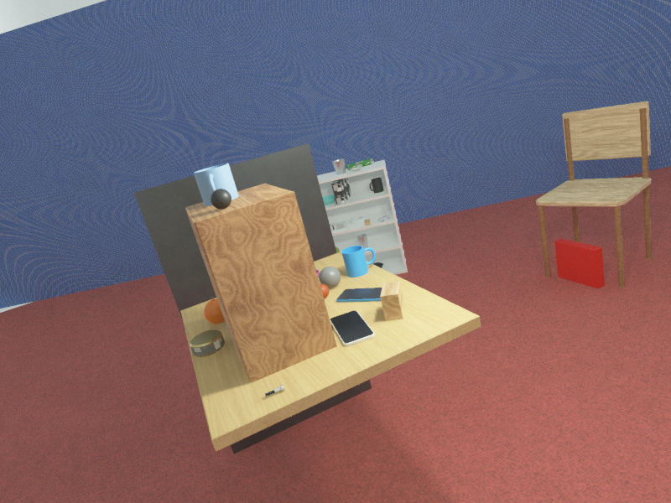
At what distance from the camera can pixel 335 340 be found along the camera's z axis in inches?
41.88

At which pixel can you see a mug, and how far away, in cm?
(356,261), 143.2 cm

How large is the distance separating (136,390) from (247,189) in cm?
191.1

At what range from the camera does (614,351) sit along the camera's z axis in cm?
189.8

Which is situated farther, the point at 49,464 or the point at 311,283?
the point at 49,464

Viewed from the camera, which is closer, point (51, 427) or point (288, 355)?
point (288, 355)

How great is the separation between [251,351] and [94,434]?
1747 mm

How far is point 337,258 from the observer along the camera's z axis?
1666 millimetres

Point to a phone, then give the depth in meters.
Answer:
[351,328], 1.118 meters

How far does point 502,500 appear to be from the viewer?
138.1 centimetres

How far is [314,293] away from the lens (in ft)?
3.35

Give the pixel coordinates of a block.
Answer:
[392, 301]

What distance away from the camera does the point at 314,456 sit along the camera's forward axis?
1750 mm

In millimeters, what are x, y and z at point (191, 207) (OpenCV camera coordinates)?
(-346, -106, 1115)

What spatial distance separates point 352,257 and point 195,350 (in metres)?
0.53

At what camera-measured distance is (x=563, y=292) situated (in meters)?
2.44

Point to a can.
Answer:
(207, 343)

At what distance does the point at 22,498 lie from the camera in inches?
76.27

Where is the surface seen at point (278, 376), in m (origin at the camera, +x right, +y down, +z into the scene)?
(-0.123, 0.272, 1.006)

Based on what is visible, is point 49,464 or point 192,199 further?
point 49,464

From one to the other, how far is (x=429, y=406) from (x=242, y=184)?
1.13 meters
